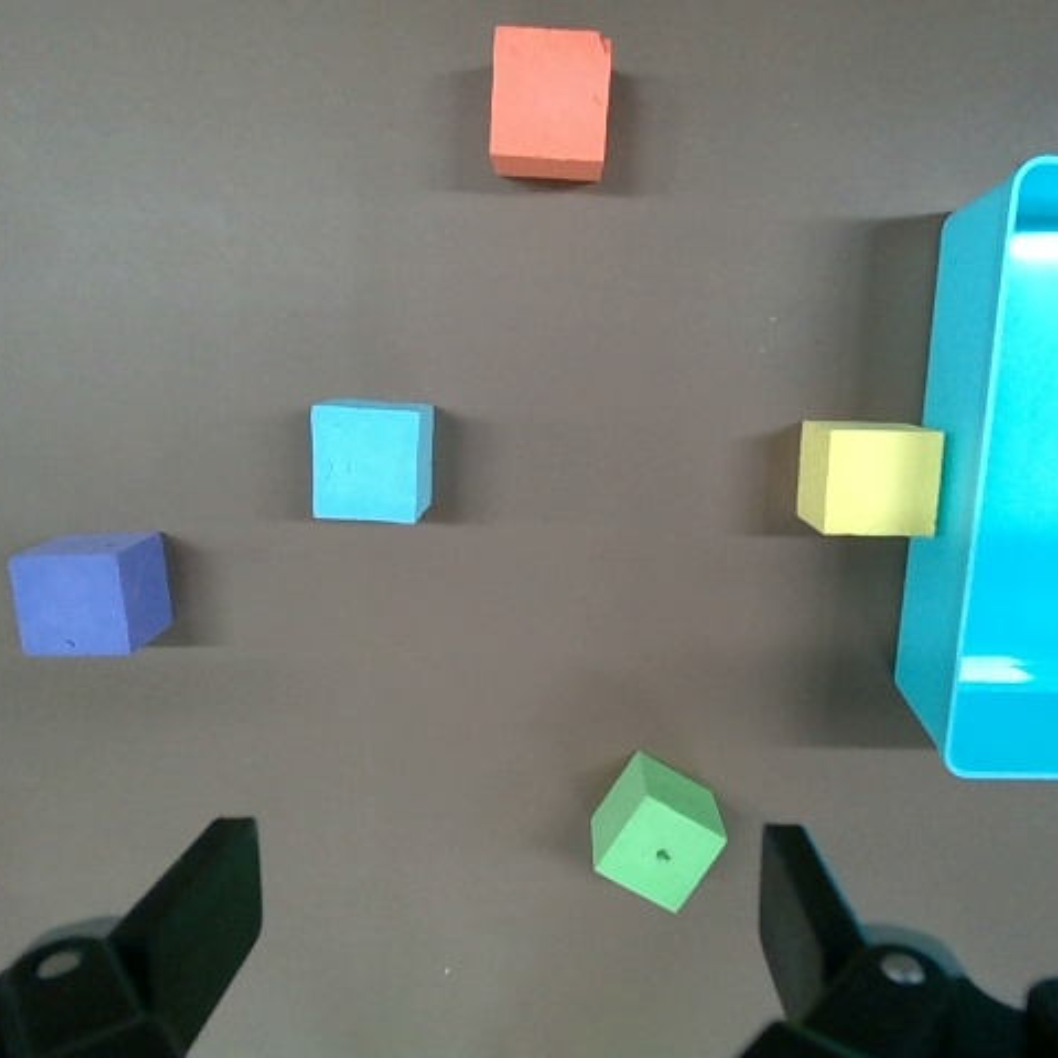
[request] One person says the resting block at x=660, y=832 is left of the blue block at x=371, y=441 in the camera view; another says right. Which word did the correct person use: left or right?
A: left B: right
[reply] B
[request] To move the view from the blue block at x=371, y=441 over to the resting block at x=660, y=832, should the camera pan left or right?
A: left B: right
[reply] B
